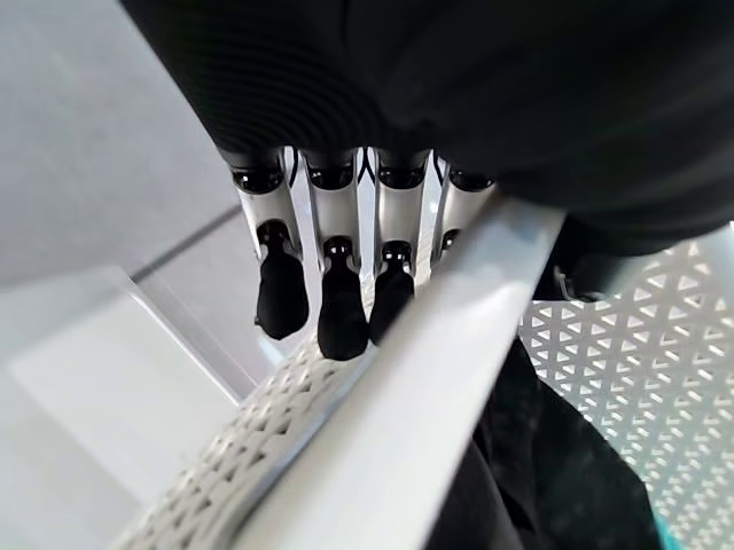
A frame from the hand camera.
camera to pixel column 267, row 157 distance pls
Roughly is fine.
Approx. 0.10 m.
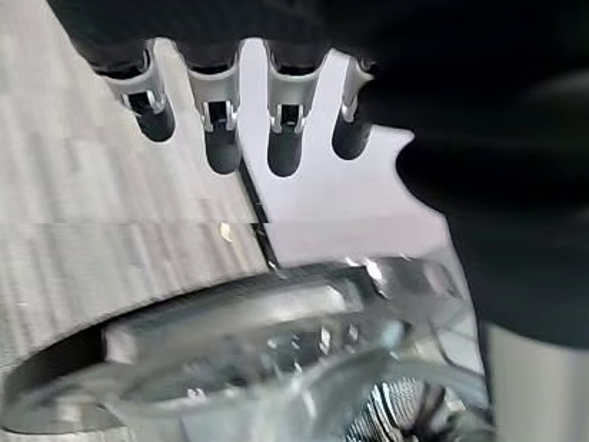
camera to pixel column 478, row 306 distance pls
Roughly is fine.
Approx. 0.08 m.
